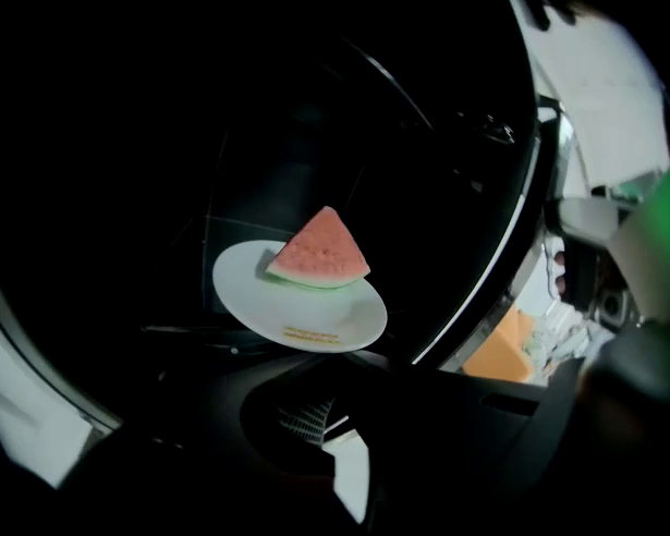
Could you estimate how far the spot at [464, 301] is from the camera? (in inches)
The depth is 8.0 in.
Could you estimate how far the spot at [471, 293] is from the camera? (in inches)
The depth is 7.8 in.
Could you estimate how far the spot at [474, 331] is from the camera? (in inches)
The depth is 7.6 in.
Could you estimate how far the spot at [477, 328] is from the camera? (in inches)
The depth is 7.6 in.
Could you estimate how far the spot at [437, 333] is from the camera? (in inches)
The depth is 9.0 in.
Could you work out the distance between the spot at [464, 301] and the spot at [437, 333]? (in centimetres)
Close to 6.7 cm.
